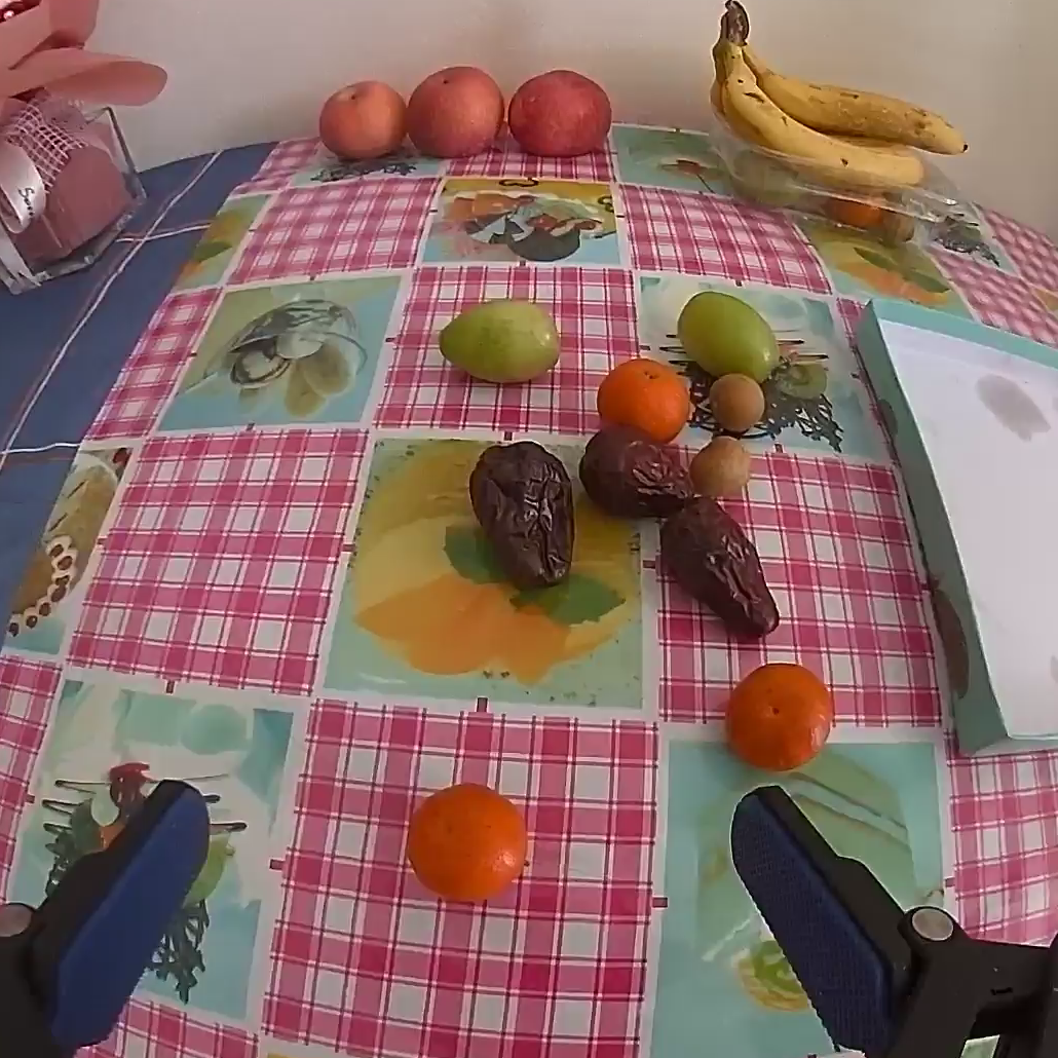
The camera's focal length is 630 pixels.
Measured in 3D, the distance from the green pear-like fruit at column 502, row 339 to the orange at column 467, row 839 is 19.5 centimeters.
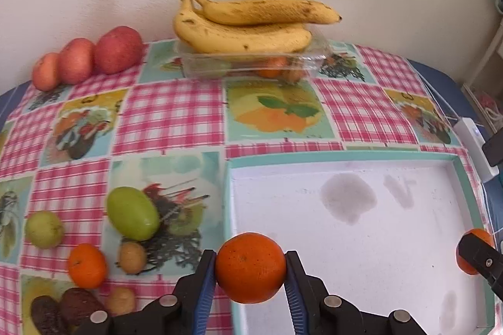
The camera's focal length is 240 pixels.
Measured in 3D, the distance from the orange at column 250, row 262 to the white tray at column 389, row 259 is 15.7 centimeters.
